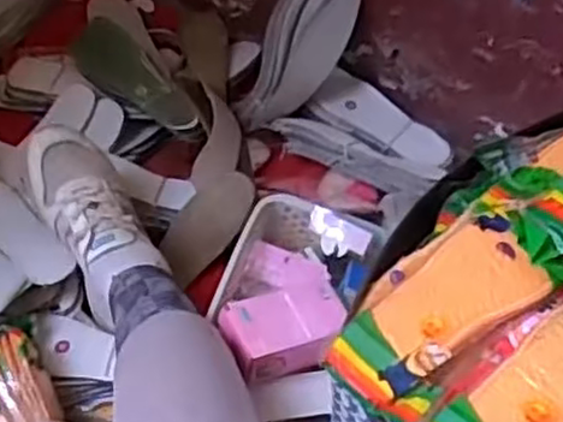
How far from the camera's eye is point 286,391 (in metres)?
0.753

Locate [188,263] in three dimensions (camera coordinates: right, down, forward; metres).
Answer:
(-0.103, 0.058, 0.902)

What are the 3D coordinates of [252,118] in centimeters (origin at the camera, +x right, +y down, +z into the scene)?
(-3.8, -11.9, 104.5)

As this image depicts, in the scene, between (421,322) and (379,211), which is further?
(379,211)

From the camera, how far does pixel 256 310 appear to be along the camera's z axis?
2.513 feet

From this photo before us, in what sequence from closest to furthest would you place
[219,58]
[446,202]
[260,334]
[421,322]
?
1. [421,322]
2. [446,202]
3. [260,334]
4. [219,58]

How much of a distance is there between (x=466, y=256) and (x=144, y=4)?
767 millimetres

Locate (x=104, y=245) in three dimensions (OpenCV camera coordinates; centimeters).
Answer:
(-17.8, 3.5, 81.5)

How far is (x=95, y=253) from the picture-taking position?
81.1 centimetres

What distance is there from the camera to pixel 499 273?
0.583 meters

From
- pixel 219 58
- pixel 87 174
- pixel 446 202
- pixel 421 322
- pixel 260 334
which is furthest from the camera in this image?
pixel 219 58

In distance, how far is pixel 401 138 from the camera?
1035 mm

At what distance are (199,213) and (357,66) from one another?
12.61 inches

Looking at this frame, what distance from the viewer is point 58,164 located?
828 mm

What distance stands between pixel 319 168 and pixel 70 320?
1.159 ft

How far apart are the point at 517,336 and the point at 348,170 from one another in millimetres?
452

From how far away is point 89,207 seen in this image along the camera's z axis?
82.5cm

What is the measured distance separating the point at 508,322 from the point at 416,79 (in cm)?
53.8

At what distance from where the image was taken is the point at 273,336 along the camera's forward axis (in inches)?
29.39

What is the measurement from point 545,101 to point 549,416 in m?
0.548

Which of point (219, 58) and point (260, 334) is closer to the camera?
point (260, 334)

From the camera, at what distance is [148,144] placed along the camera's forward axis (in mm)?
1018

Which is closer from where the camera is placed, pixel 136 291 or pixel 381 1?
pixel 136 291
